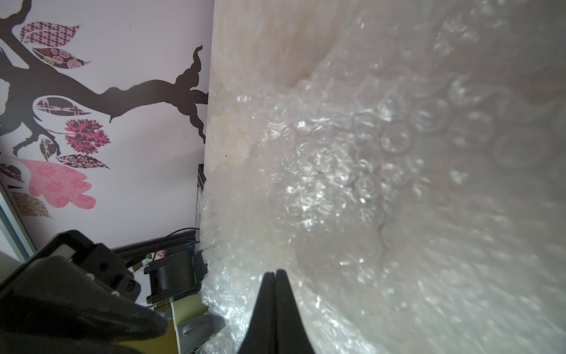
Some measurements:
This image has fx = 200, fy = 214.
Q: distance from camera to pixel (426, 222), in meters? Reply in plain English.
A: From where the picture was taken, pixel (426, 222) is about 0.126 m away.
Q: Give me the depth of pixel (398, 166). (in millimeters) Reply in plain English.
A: The z-distance from the camera to pixel (398, 166) is 135 mm.
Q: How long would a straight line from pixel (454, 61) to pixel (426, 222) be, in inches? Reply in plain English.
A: Going straight from pixel (454, 61) to pixel (426, 222) covers 3.5 in.
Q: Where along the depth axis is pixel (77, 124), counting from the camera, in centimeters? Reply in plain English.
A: Pixel (77, 124) has a depth from the camera of 46.3 cm.
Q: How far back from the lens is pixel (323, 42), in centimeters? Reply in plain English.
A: Pixel (323, 42) has a depth from the camera of 18.5 cm.
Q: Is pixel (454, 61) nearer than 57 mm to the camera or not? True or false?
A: False
